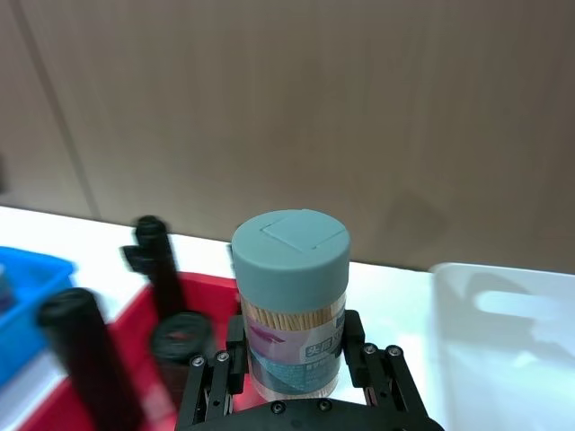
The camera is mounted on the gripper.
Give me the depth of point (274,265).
~0.112 m.
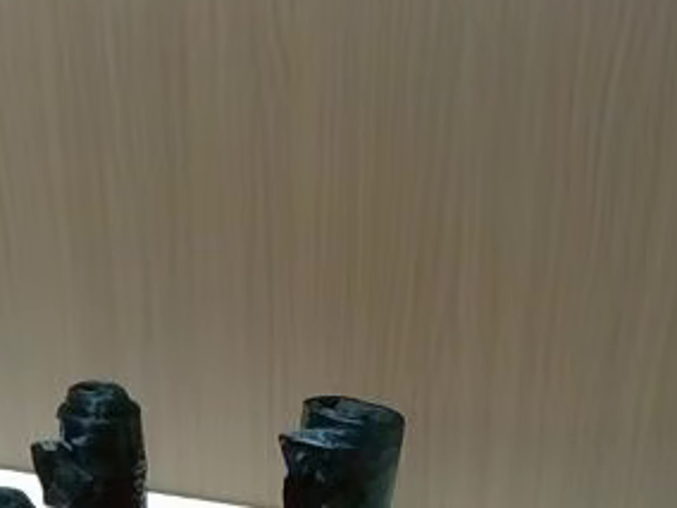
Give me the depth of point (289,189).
~0.596 m.
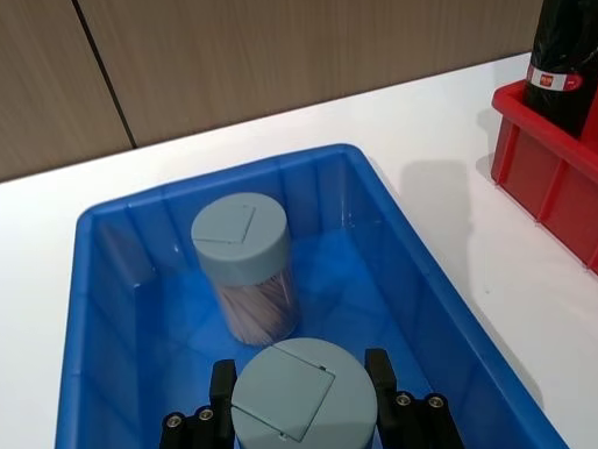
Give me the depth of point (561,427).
~0.228 m.
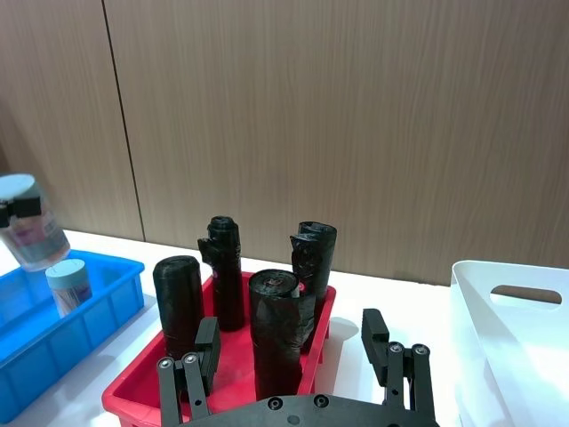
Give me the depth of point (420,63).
~0.487 m.
